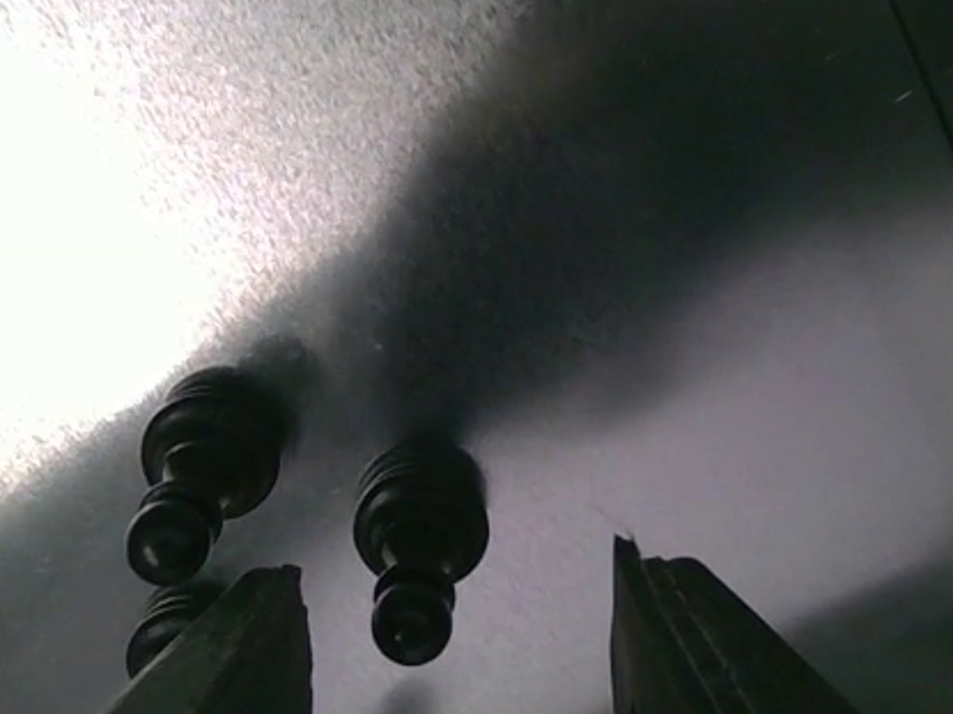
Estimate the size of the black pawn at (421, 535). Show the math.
Real size ≈ 2.6 cm
Endpoints: (421, 439), (421, 664)
Size in the image = 664 - 439 = 225 px
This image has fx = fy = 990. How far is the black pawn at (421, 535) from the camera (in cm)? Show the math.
Depth = focal length * real size / size in the image = 990 * 2.6 / 225 = 11.4 cm
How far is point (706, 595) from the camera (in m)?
0.083
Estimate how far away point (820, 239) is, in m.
0.111
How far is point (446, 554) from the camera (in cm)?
11.2
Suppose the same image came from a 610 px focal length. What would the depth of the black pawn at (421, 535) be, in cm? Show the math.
Depth = focal length * real size / size in the image = 610 * 2.6 / 225 = 7.0 cm
